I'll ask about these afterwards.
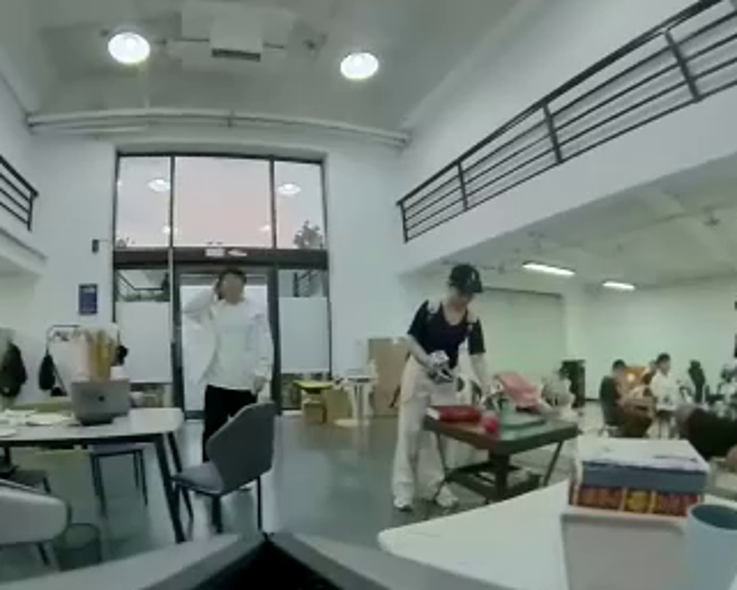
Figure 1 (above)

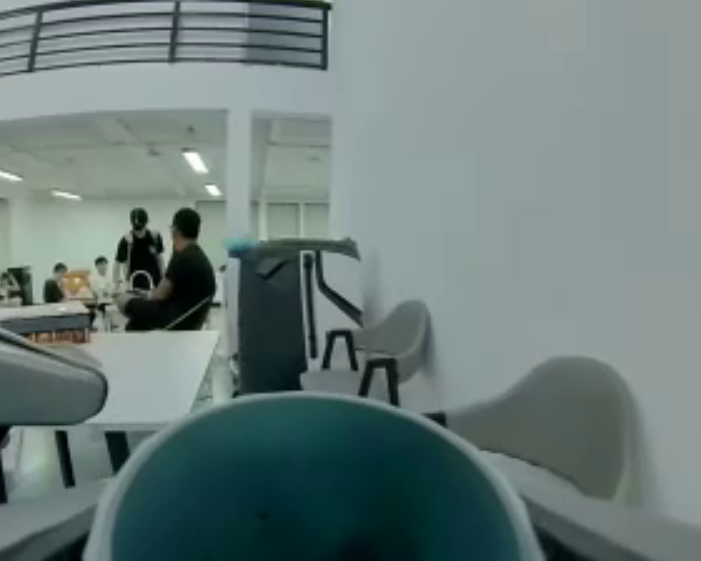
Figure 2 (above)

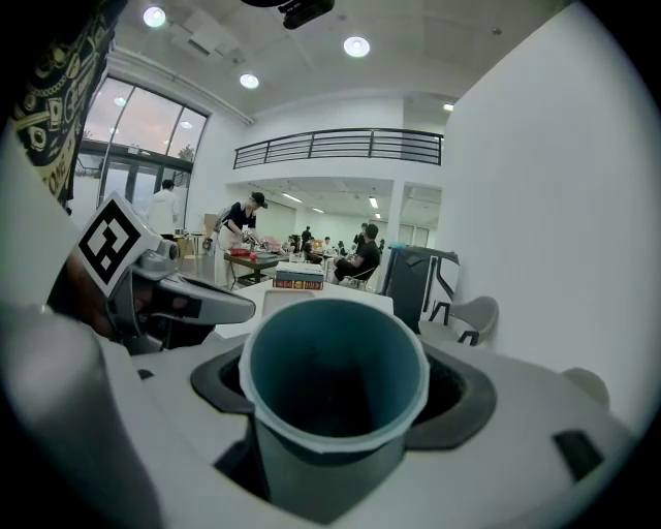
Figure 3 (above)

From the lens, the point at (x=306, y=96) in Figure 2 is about 3.37 m away.
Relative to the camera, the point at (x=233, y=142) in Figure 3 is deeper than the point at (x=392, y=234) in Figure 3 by 1.28 m.
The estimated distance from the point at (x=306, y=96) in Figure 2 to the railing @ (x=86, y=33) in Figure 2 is 2.38 m.
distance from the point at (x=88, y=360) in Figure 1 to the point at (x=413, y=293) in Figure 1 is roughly 5.39 m
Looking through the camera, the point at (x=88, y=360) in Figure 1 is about 3.62 m away.
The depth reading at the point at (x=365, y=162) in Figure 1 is 6.53 m.
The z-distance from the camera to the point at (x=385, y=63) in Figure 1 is 4.97 m.
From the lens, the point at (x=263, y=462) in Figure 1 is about 1.52 m away.
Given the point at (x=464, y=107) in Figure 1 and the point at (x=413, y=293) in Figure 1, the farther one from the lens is the point at (x=413, y=293) in Figure 1.
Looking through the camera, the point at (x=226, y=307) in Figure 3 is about 0.13 m away.
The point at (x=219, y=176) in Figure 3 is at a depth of 4.21 m.
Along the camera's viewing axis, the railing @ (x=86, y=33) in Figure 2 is 2.94 m out.
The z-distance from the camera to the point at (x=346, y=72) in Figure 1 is 4.94 m.
